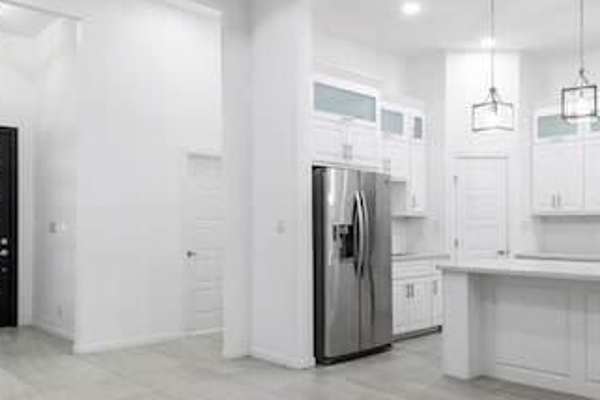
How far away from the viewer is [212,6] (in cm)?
519

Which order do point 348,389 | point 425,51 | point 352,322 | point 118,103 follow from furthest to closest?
1. point 425,51
2. point 118,103
3. point 352,322
4. point 348,389

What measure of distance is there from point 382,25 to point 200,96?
2231 millimetres

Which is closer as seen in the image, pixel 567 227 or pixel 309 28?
pixel 309 28

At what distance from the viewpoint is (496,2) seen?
5.39m

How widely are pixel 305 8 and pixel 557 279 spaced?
10.2 ft

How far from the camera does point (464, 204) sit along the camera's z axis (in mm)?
6688

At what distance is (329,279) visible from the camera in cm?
479

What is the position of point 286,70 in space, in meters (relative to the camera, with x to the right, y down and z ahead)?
(-0.09, -1.14, 4.92)

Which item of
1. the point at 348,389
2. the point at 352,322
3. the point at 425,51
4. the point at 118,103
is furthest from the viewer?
the point at 425,51

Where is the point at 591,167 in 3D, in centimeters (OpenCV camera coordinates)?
(346, -38, 616)

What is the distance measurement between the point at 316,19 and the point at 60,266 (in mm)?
3948

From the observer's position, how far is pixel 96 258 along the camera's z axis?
222 inches

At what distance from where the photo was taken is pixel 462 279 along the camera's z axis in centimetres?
416

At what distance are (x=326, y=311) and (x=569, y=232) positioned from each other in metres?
3.71

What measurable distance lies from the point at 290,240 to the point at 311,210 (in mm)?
323

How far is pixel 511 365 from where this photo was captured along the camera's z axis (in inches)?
158

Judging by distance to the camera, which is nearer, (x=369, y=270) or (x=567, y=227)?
(x=369, y=270)

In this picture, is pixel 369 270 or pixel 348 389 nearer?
pixel 348 389

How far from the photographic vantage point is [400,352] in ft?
16.9

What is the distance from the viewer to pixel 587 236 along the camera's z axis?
252 inches

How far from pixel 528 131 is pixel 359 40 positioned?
7.96ft

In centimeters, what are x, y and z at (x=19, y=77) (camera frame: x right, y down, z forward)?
(-341, -149, 712)
